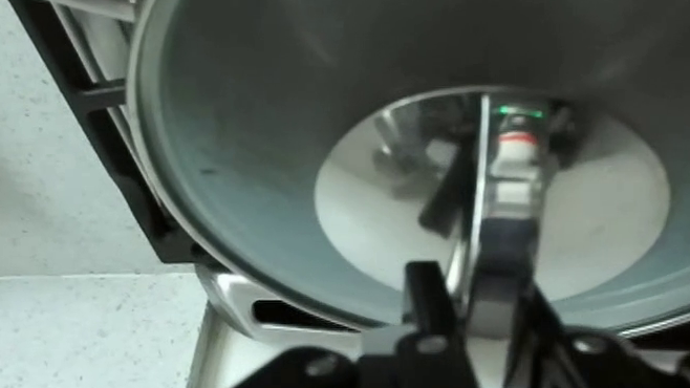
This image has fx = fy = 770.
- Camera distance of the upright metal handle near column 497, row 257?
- 15.5 centimetres
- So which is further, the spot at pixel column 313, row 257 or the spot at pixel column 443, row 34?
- the spot at pixel column 313, row 257
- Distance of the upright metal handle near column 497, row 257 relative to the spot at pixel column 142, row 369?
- 35.2 centimetres
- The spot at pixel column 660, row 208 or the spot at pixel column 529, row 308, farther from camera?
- the spot at pixel column 660, row 208
